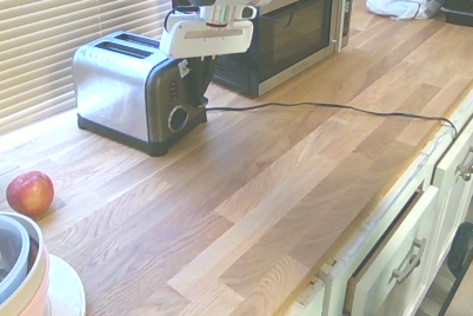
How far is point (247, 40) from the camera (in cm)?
97.9
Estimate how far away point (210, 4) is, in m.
0.754
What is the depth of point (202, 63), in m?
0.941
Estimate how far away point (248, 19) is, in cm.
94.4
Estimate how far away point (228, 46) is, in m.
0.955
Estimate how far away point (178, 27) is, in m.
0.858
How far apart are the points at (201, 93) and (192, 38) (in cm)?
13.7
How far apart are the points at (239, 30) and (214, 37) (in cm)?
6.2
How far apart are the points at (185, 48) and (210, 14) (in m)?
0.079
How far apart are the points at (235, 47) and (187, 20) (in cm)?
14.0
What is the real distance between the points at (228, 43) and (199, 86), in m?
0.106
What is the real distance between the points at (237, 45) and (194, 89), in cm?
12.5
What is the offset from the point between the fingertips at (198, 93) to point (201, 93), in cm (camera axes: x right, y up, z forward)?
0.8, 0.0, -1.0
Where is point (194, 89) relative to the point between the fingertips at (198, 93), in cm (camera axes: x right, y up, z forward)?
-0.7, 1.0, -0.8
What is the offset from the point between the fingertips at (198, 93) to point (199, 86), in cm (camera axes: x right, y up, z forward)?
0.5, 1.4, -2.3
